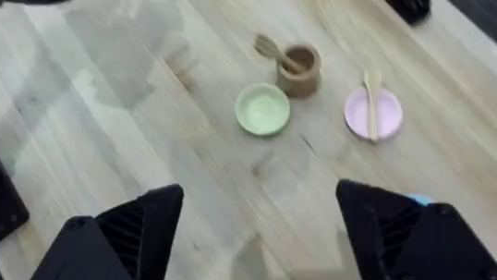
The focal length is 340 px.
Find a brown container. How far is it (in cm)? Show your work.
Position in the image: (299, 84)
Endpoints: (297, 97), (300, 45)
Apparent size = sqrt((300 - 297)^2 + (97 - 45)^2) = 52 px
Physical size ≈ 7.2 cm
Depth = focal length * physical size / apparent size = 340 * 7.2 / 52 = 47.1 cm
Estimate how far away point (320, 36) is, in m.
0.524
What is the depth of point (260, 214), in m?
0.463
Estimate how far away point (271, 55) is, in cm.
45.1
